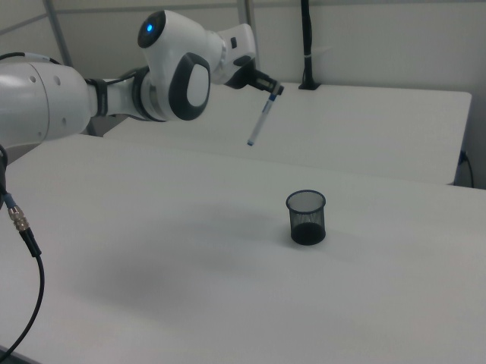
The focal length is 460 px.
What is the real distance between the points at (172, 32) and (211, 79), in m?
0.136
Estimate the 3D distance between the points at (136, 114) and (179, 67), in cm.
13.9
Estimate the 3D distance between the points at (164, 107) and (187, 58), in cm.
9.2
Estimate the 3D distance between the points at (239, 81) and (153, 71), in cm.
19.5
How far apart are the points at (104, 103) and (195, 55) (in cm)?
17.7
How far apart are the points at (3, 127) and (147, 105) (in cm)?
27.9
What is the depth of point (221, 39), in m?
0.846
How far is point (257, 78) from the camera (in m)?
0.931
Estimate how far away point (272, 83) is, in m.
0.927
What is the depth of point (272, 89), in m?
0.933
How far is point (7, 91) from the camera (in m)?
0.570
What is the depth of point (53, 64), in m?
0.627
